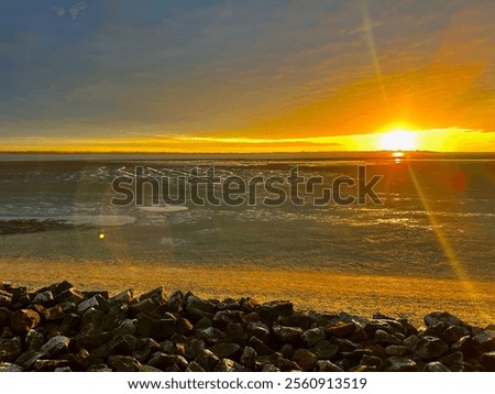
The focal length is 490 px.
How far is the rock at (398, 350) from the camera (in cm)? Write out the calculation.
Edge pixels: (384, 350), (409, 351)
Actual span ≈ 27.3 cm
Span in the image = √((409 - 384)² + (351 - 350)²) = 25 px
Distance = focal length × actual span / span in the image = 490 × 27.3 / 25 = 535.1 cm
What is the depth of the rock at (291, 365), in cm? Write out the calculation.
Edge pixels: (276, 362), (302, 370)
Actual span ≈ 27.9 cm
Span in the image = √((302 - 276)² + (370 - 362)²) = 27 px
Distance = focal length × actual span / span in the image = 490 × 27.9 / 27 = 506.3 cm
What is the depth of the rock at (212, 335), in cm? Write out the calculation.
Edge pixels: (196, 334), (225, 334)
Actual span ≈ 32.8 cm
Span in the image = 225 - 196 = 29 px
Distance = focal length × actual span / span in the image = 490 × 32.8 / 29 = 554.2 cm
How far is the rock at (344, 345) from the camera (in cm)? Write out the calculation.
Edge pixels: (331, 342), (361, 346)
Actual span ≈ 33.1 cm
Span in the image = √((361 - 331)² + (346 - 342)²) = 30 px
Distance = focal length × actual span / span in the image = 490 × 33.1 / 30 = 540.6 cm
